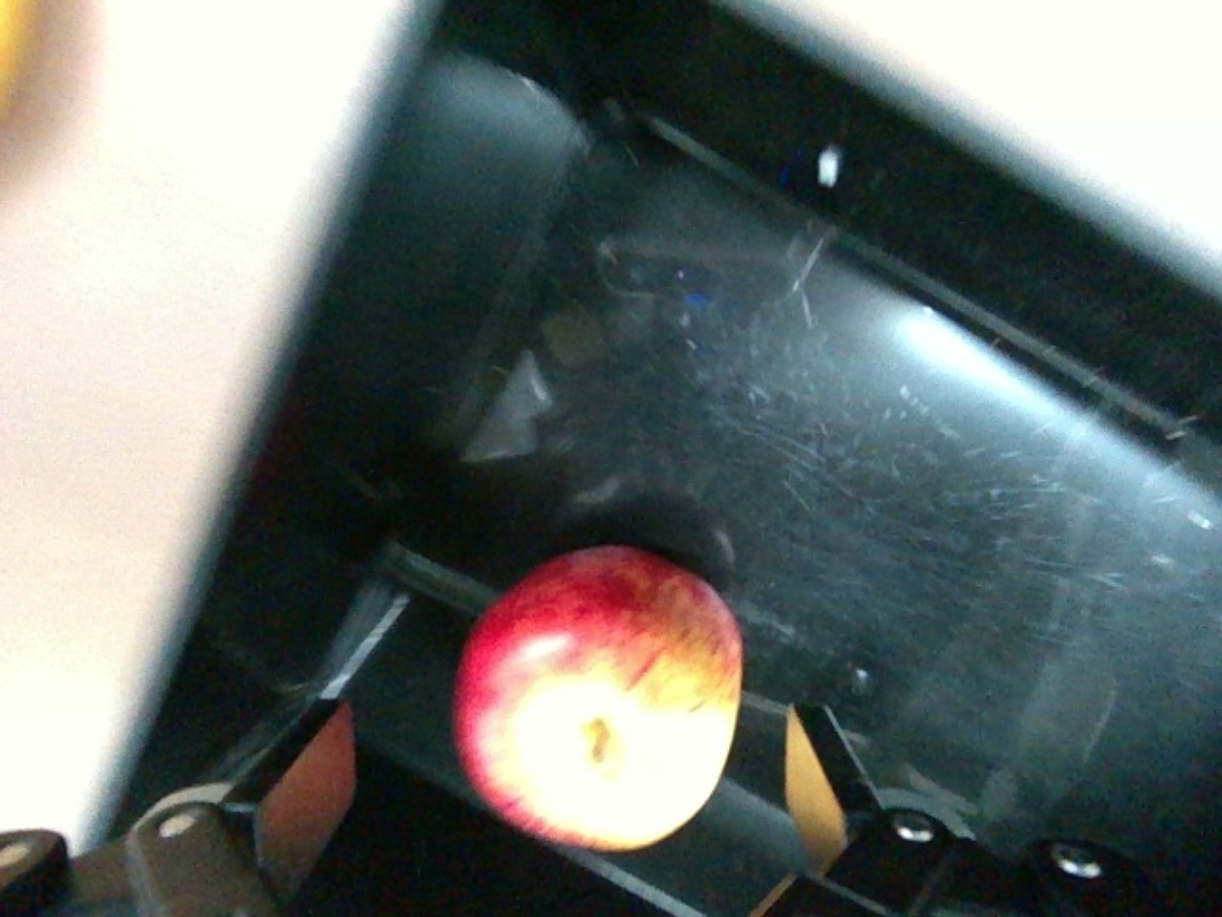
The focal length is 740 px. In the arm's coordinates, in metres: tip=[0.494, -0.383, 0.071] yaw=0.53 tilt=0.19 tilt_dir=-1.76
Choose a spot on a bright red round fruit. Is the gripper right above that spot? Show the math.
Bright red round fruit: pixel (600, 677)
Where the gripper would land: (575, 730)
Gap right in the picture ≈ 0.007 m
Gap up in the picture ≈ 0.013 m
Picture right, in the arm's axes = (cos(yaw), sin(yaw)) = (cos(0.53), sin(0.53)) = (0.863, 0.506)
Picture up, in the arm's axes = (-sin(yaw), cos(yaw)) = (-0.506, 0.863)
Move = gap right · picture right + gap up · picture up = 0.007 · (0.863, 0.506) + 0.013 · (-0.506, 0.863) = (-0.001, 0.015) m
Goal = tip + move = (0.494, -0.383) + (-0.001, 0.015) = (0.493, -0.368) m
Distance to move = √((-0.001)² + 0.015²) = 0.015 m
Lined up (within 0.02 m)? 0.015 < 0.02, so yes
